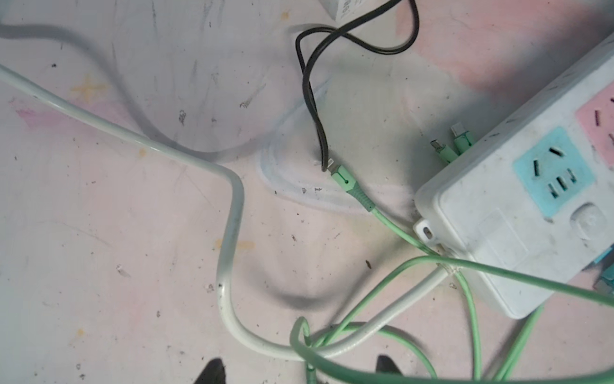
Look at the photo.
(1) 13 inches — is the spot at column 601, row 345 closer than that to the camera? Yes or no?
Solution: Yes
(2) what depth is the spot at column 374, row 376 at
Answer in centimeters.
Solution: The spot at column 374, row 376 sits about 9.4 centimeters away.
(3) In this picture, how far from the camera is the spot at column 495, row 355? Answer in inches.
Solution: I'd say 8.2 inches.
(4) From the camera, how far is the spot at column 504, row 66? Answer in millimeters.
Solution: The camera is 210 millimeters from the spot at column 504, row 66.
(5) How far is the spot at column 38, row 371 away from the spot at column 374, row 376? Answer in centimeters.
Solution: 23.1 centimeters
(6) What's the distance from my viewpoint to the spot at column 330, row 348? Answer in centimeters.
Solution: Maybe 20.4 centimeters.
